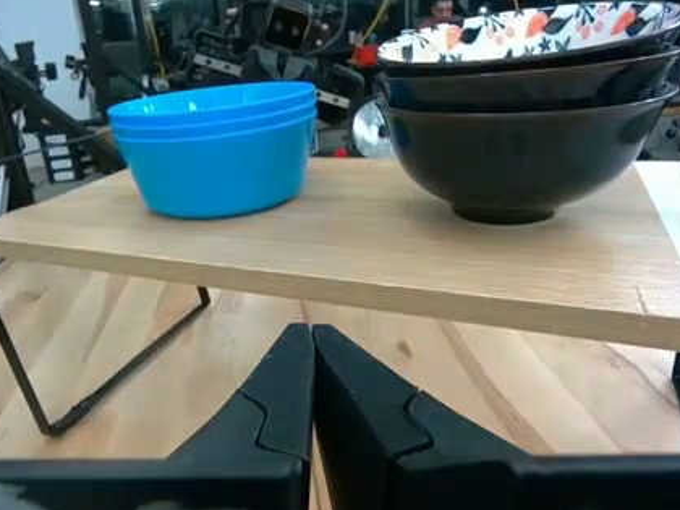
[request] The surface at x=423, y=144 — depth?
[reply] The depth is 22.5 centimeters.
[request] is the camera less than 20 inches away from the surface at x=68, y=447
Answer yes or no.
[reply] Yes
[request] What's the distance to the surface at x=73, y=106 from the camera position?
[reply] It's about 238.8 centimeters away.
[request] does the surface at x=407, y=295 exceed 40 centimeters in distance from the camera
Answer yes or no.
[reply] No
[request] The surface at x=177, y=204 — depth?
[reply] That's 27.8 centimeters.
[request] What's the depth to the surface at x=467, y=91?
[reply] Close to 20.3 centimeters.
